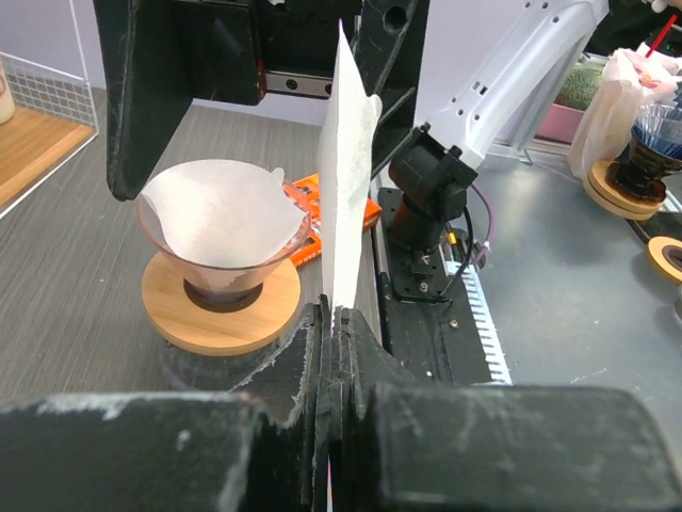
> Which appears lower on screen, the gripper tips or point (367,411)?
point (367,411)
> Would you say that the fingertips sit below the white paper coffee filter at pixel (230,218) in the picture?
yes
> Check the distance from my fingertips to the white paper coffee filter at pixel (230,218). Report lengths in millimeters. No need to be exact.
roughly 176 mm
